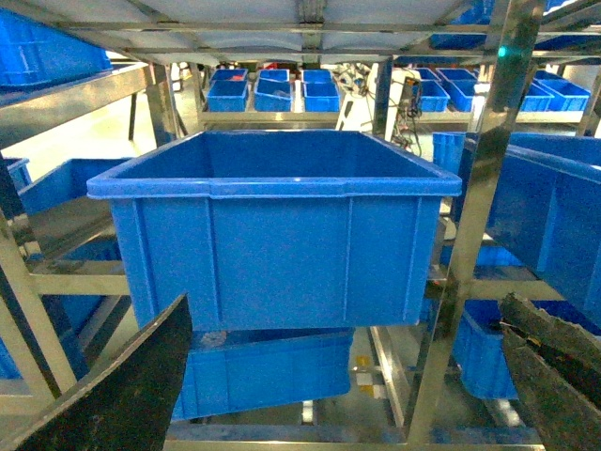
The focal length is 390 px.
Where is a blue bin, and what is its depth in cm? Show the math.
Location: (271, 236)
Endpoints: (118, 234), (435, 225)
Apparent size = √((435 − 118)² + (234 − 225)²) = 317 px
Physical size ≈ 30.6 cm
Depth = focal length × physical size ÷ apparent size = 390 × 30.6 ÷ 317 = 37.6 cm
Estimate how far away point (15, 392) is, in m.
0.721
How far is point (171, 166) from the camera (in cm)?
55.0
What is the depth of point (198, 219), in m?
0.356
